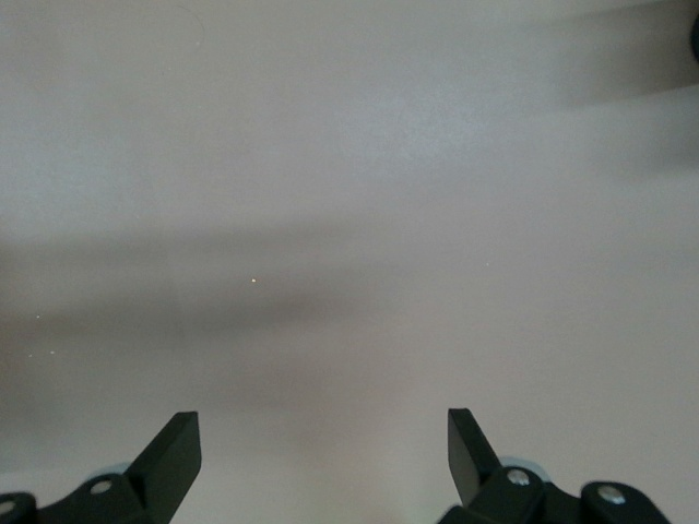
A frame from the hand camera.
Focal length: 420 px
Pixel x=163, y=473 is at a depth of 12.1 centimeters.
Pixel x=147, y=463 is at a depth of 11.7 centimeters.
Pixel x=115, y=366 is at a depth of 59.5 centimeters.
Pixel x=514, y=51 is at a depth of 49.3 centimeters.
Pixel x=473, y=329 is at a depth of 56.8 centimeters.
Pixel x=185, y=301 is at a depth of 57.2 centimeters.
